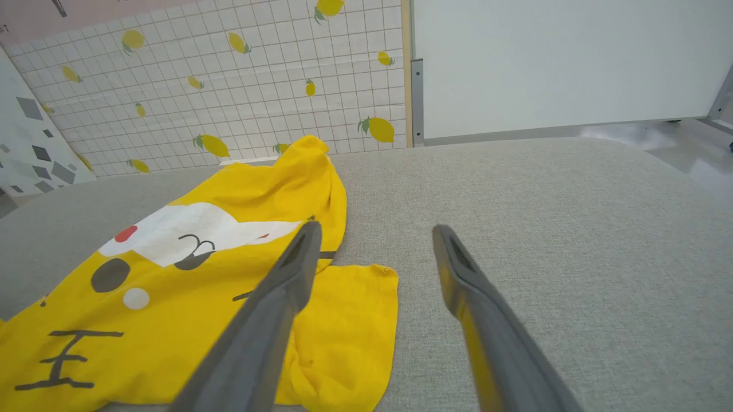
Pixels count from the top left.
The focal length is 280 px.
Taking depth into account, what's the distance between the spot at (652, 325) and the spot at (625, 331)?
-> 2.0 centimetres
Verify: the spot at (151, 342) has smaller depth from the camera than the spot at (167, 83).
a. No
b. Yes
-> b. Yes
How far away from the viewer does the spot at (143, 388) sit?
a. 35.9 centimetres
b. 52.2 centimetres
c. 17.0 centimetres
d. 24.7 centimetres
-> c. 17.0 centimetres
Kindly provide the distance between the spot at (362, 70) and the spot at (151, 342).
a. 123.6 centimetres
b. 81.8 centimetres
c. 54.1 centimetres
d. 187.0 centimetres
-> b. 81.8 centimetres
